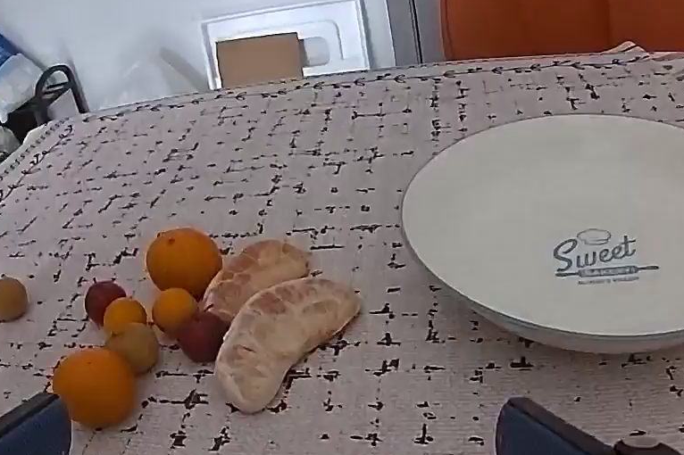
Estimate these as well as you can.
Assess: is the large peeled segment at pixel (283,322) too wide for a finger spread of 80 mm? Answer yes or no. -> No.
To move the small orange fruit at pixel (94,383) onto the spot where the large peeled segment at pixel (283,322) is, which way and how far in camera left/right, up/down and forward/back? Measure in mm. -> 86 mm right, 25 mm up, 29 mm forward.
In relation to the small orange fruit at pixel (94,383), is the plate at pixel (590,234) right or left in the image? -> Right.
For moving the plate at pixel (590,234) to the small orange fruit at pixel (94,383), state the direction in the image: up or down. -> Down.
